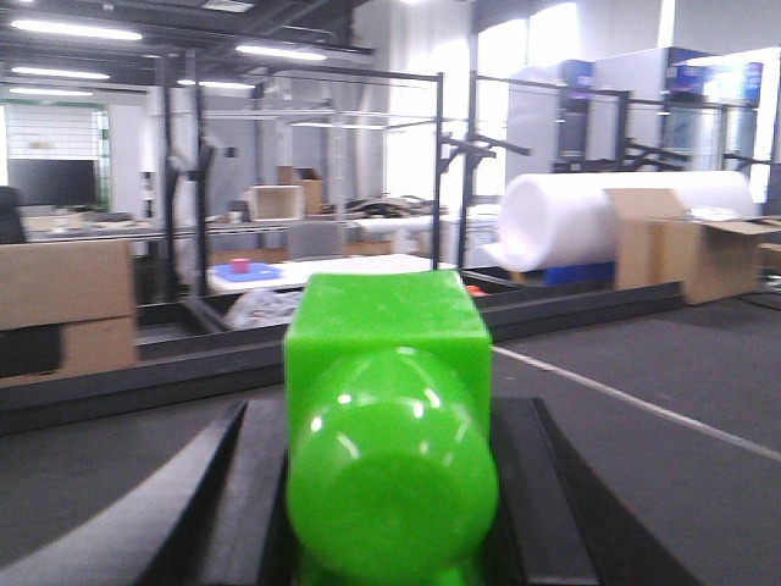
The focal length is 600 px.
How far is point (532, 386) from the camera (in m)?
1.11
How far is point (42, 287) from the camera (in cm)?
101.8
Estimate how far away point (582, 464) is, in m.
0.10
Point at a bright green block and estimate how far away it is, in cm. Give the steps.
Location: (387, 355)
Edge pixels: (289, 429), (490, 427)
Apparent size = √((490 - 289)² + (429 - 427)²) = 201 px
True size ≈ 3.2 cm
Distance = focal length × true size / apparent size = 600 × 3.2 / 201 = 9.6 cm
